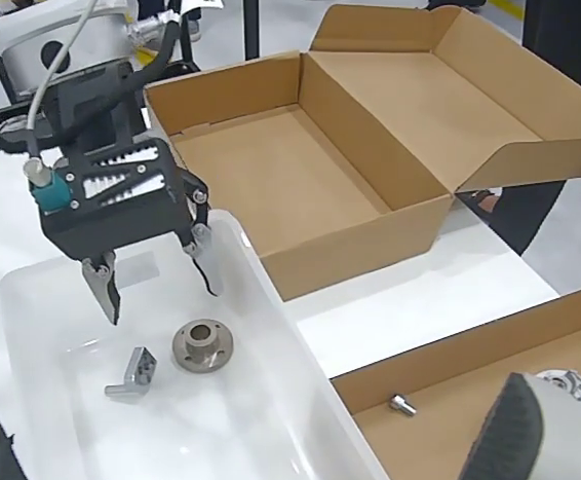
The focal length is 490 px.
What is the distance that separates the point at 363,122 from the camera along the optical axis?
601 millimetres

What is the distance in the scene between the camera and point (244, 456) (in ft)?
1.209

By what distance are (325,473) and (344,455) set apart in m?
0.054

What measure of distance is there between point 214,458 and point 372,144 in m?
0.390

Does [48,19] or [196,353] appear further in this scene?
[196,353]

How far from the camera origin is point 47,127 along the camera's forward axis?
0.273 meters

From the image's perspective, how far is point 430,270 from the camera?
0.527 metres

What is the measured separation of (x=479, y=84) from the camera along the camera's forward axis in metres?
0.716

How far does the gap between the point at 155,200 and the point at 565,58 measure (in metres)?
0.947

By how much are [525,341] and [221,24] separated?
2.083 metres

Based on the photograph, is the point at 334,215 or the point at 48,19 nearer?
the point at 48,19

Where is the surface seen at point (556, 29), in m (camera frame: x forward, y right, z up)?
(0.943, 0.460, 0.360)

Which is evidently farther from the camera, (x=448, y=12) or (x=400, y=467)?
(x=448, y=12)

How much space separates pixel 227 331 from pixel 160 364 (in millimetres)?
67

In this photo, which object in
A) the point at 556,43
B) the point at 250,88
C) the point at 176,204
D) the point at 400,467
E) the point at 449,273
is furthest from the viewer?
the point at 556,43

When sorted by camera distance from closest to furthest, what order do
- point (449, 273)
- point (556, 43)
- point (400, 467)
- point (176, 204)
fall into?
point (176, 204), point (400, 467), point (449, 273), point (556, 43)

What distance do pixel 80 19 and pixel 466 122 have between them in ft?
1.553

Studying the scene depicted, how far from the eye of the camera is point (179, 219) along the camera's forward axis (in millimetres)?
248

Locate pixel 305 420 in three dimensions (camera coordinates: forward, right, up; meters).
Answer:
(0.380, 0.010, -0.148)

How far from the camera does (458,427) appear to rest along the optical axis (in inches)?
15.66

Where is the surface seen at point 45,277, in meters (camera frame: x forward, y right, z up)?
(0.397, -0.203, -0.031)

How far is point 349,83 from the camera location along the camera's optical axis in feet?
2.115

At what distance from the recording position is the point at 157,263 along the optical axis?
46.3cm
